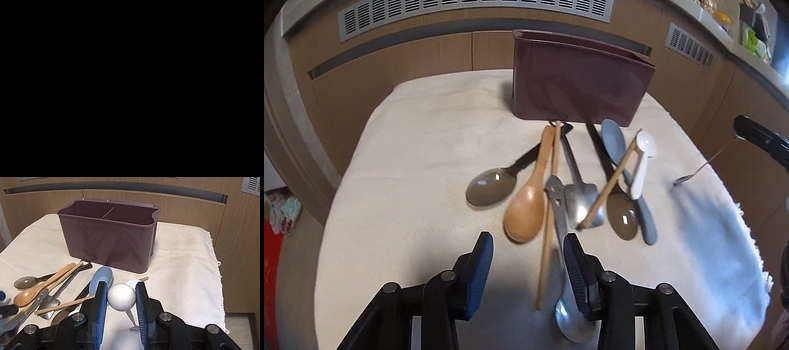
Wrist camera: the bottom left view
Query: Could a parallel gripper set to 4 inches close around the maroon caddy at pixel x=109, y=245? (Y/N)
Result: N.
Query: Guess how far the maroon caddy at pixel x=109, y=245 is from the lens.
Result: Maybe 28.0 centimeters.
